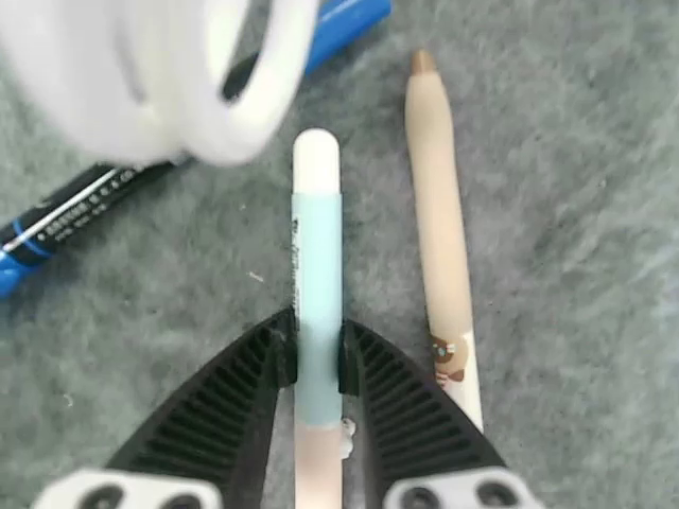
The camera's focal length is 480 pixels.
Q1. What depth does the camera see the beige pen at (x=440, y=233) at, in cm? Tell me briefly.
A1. Relative to the camera, the beige pen at (x=440, y=233) sits at a depth of 12 cm.

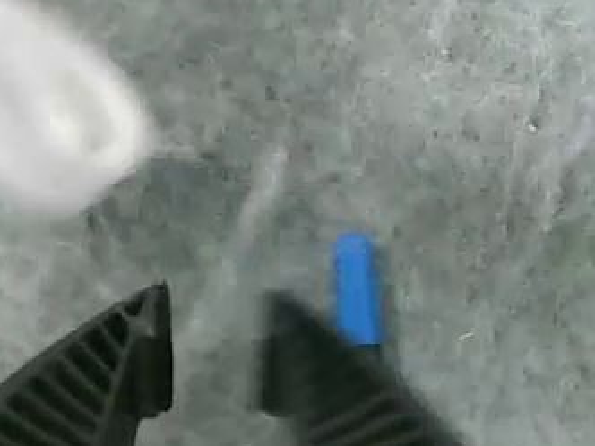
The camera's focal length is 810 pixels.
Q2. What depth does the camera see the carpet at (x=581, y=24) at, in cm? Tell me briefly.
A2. Relative to the camera, the carpet at (x=581, y=24) sits at a depth of 19 cm.

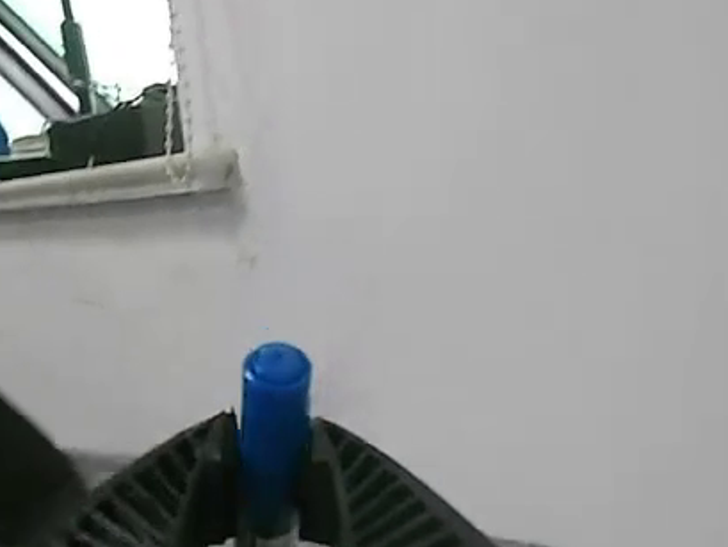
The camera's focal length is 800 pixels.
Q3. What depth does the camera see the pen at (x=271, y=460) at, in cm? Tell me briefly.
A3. Relative to the camera, the pen at (x=271, y=460) sits at a depth of 12 cm.

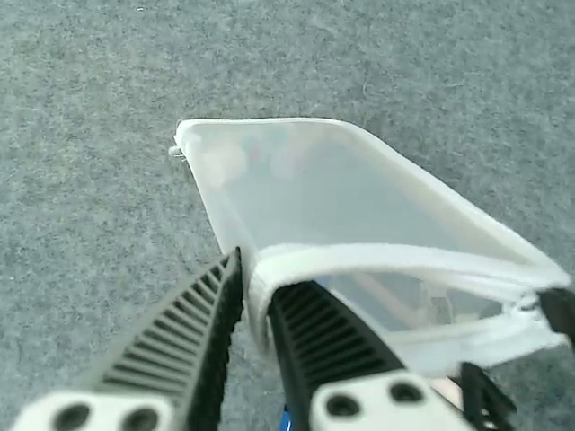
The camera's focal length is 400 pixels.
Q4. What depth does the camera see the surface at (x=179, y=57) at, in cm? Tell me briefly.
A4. Relative to the camera, the surface at (x=179, y=57) sits at a depth of 30 cm.

